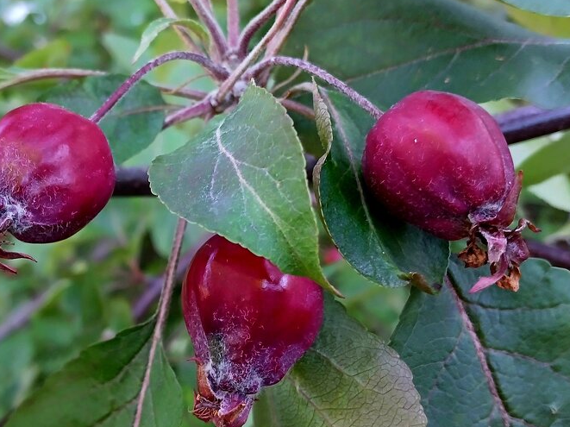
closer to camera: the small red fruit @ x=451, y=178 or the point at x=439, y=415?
small red fruit @ x=451, y=178
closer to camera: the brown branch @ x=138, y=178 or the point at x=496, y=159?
point at x=496, y=159
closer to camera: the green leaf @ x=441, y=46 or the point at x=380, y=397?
point at x=380, y=397
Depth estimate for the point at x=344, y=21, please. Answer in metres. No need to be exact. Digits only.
0.17
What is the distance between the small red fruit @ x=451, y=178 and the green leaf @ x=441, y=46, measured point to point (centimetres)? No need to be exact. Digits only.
5
